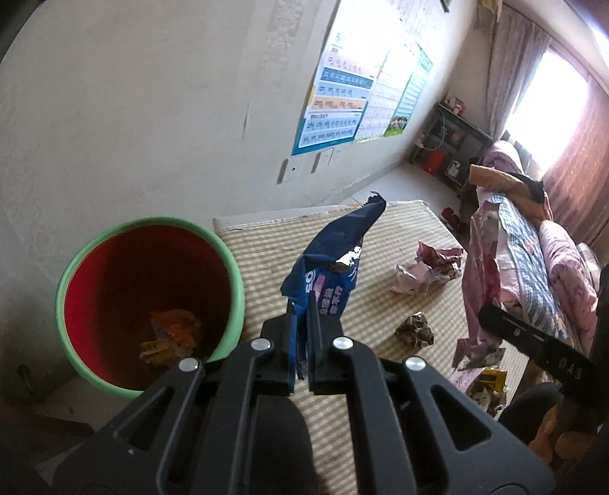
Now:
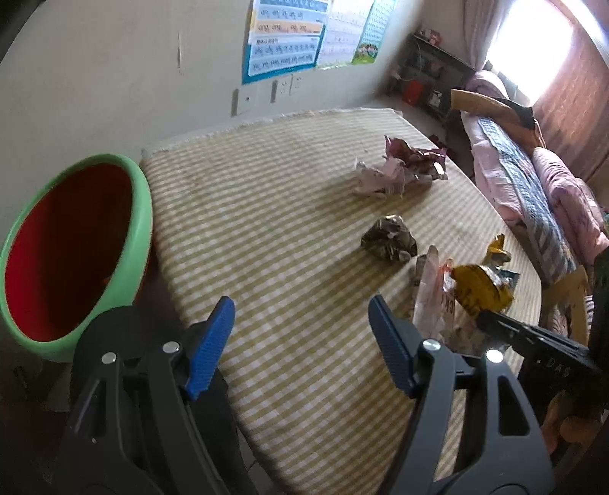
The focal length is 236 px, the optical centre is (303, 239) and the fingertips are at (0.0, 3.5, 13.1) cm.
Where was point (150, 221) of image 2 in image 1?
[243, 304]
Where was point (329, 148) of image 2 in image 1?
[373, 246]
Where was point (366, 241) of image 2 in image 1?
[399, 332]
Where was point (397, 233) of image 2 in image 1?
[422, 329]
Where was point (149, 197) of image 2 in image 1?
[241, 282]
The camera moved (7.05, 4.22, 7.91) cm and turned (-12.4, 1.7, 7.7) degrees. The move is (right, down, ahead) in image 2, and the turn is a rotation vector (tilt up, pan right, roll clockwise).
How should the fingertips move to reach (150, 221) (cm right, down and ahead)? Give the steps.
Same point in image 1: (243, 304)
Lens distortion: too large to triangulate
Estimated depth ≈ 18.3 cm
Right of the camera ≈ -14.0 cm
Down from the camera ≈ -1.7 cm
Offset = (right, down, depth) - fingertips = (-14.0, -1.7, 18.3) - (0.0, 3.5, 13.1) = (-14.0, -5.2, 5.2) cm
Would closing now pinch that exact spot? no
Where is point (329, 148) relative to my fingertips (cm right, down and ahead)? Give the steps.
Same point in image 1: (373, 246)
Lens distortion: too large to triangulate
Estimated depth ≈ 32.4 cm
Right of the camera ≈ 3.8 cm
Down from the camera ≈ -13.4 cm
Offset = (right, down, depth) - fingertips = (3.8, -13.4, 32.4) - (0.0, 3.5, 13.1) = (3.8, -16.9, 19.3) cm
Would closing now pinch that exact spot? no
